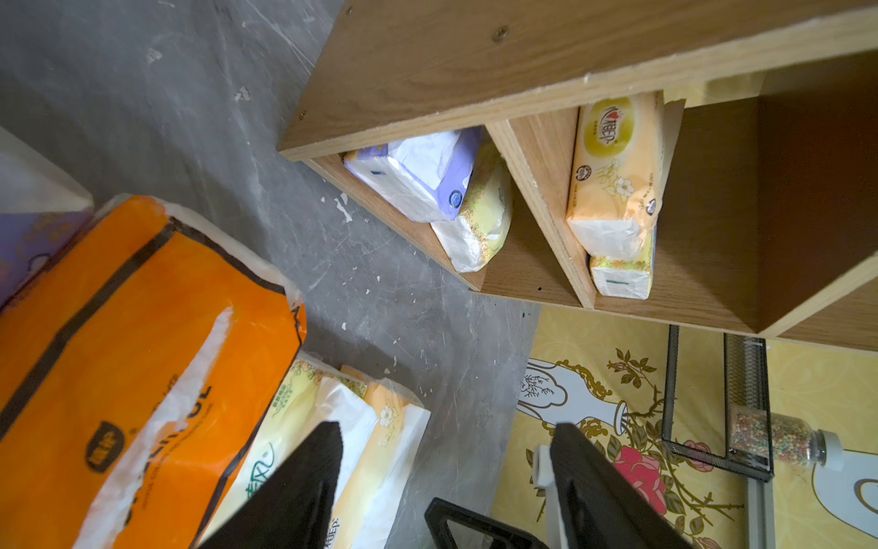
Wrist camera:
Query: What does the arm have to do, in the gripper's frame, to bring its fingertips to the orange pack located at (105, 328), in cm? Reply in plain English.
Result: The orange pack located at (105, 328) is 11.3 cm left, 2.4 cm up and 2.1 cm forward.
